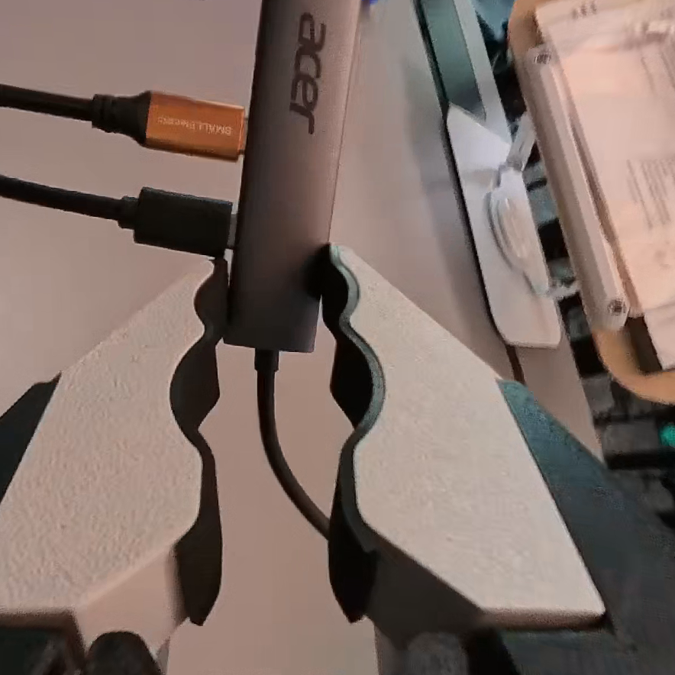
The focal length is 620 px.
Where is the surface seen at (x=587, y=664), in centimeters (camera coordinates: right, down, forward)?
(2.3, 3.1, 6.3)

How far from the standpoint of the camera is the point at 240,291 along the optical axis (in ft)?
0.439

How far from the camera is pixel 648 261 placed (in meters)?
0.463

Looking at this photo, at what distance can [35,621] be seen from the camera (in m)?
0.061

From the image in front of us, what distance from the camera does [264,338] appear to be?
0.448 ft

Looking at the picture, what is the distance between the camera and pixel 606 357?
18.69 inches

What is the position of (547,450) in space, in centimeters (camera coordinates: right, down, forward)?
(2.7, 1.4, 8.6)

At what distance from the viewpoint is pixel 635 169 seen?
465mm

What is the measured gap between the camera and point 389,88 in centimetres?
50.0

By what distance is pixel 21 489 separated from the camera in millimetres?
73

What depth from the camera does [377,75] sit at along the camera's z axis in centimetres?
48.6
